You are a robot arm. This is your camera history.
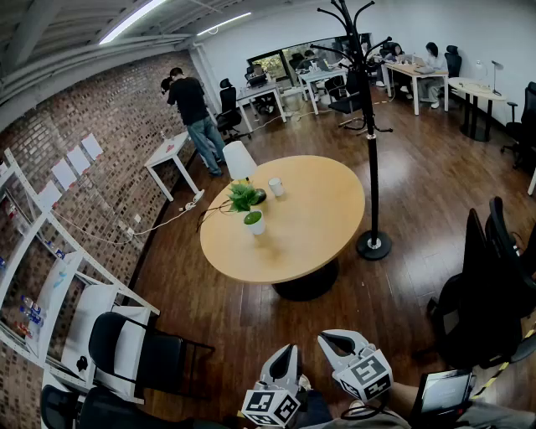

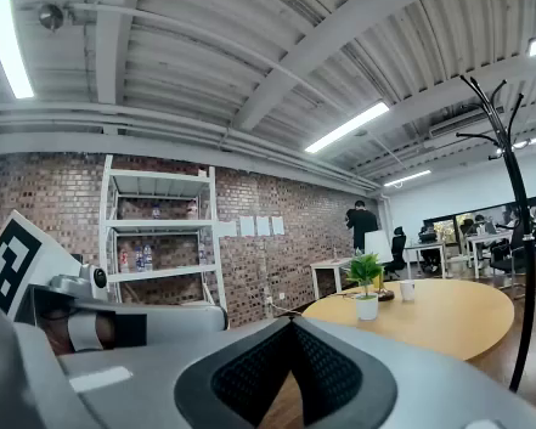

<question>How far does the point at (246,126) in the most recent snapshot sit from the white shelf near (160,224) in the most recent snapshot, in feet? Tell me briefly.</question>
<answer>Looks like 5.4 ft.</answer>
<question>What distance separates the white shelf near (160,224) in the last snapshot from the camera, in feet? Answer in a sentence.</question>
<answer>It's 5.1 ft away.</answer>
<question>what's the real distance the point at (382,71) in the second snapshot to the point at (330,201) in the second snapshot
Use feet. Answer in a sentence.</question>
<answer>It's about 9.2 ft.</answer>
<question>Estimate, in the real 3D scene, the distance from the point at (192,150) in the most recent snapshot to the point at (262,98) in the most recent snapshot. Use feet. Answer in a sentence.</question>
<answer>I get 4.1 ft.</answer>
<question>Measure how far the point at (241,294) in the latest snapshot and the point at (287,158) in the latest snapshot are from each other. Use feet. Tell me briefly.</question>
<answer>Estimated: 7.5 ft.</answer>
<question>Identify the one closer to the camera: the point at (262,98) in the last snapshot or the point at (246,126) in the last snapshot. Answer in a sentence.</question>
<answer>The point at (262,98) in the last snapshot is closest.</answer>
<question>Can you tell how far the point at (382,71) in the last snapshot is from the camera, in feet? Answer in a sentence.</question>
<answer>The depth is 5.7 ft.</answer>
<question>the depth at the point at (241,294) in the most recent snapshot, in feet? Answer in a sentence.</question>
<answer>It's 8.2 ft away.</answer>
